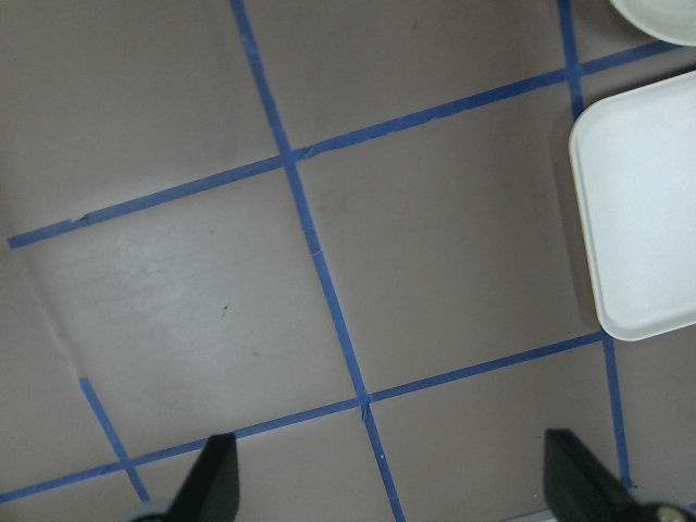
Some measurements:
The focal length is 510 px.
Question: Could you estimate how far point x=572, y=287 is from the camera in inches? Number only.
Answer: 18.1

Question: Depth estimate for point x=559, y=153, please. Give it in inches. Number only.
Answer: 16.5

Question: I want to know how far point x=58, y=406 is from the camera. Give it in inches. Number only.
Answer: 19.0

Question: What distance is point x=397, y=106 from the camera at in inches? Number only.
Answer: 15.9

Question: For this image, determine the depth of point x=5, y=157. Give it in inches. Number only.
Answer: 16.1

